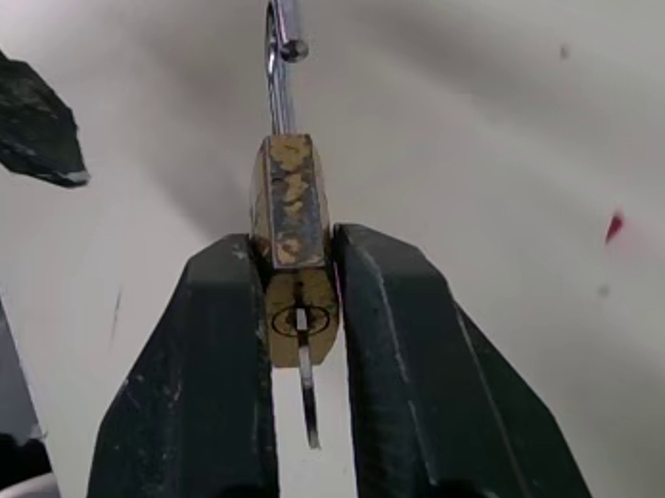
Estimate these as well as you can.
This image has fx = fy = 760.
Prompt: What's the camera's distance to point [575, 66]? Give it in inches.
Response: 7.6 in.

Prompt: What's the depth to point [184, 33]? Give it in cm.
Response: 27.8 cm.

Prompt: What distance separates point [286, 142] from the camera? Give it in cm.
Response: 10.6 cm.

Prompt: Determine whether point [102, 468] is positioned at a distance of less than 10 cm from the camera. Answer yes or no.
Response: Yes.

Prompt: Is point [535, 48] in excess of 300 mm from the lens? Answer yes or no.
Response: No.

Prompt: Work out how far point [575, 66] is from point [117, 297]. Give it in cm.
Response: 14.8 cm.

